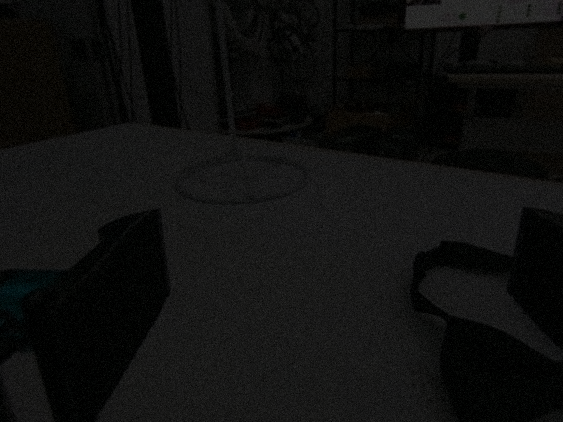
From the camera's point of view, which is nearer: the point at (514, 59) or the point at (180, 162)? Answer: point at (180, 162)
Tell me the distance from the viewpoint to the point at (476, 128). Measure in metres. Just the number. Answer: 1.708
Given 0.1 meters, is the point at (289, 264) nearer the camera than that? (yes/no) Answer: no
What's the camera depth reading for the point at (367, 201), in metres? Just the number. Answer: 0.336
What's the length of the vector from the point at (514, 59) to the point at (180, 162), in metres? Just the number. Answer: 2.762
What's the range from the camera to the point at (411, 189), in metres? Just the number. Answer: 0.357
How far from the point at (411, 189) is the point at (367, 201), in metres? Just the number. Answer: 0.052
